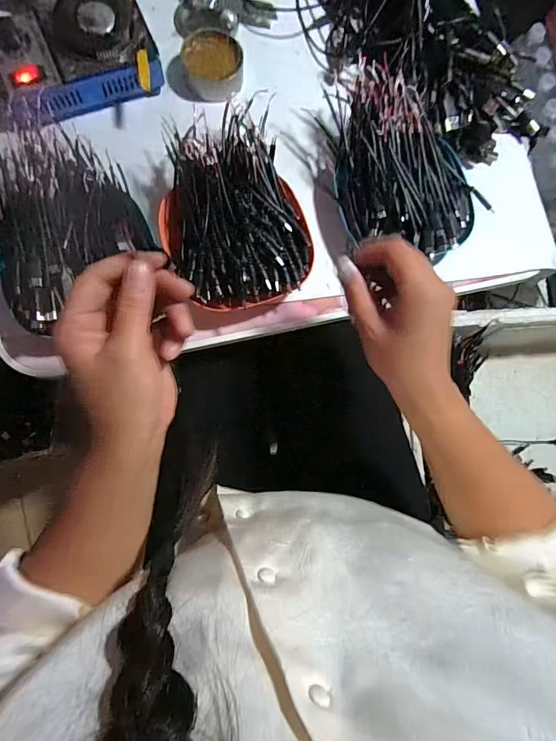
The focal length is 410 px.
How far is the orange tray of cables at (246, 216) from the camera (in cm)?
39.5
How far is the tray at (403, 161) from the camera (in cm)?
42.4
